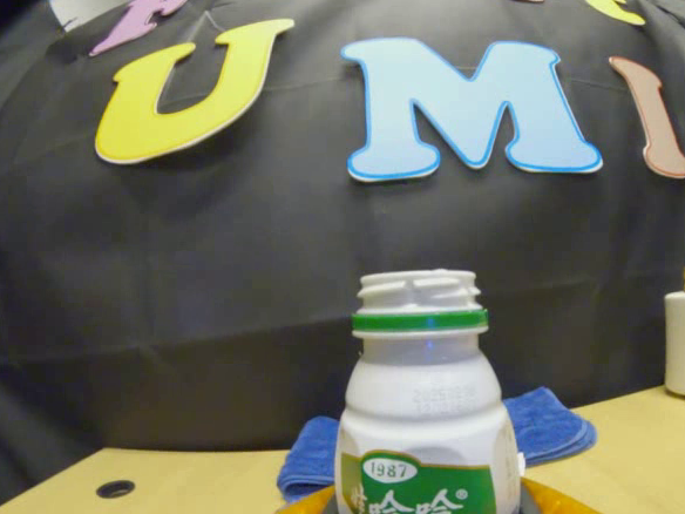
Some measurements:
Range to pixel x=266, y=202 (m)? 0.478 m
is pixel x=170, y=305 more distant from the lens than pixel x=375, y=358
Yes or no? yes
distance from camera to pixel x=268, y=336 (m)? 0.460 m
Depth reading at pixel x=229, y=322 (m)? 0.463 m
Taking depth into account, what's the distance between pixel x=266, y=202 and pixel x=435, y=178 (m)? 0.219 m
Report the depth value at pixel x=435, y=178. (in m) 0.474 m
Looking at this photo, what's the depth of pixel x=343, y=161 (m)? 0.483 m
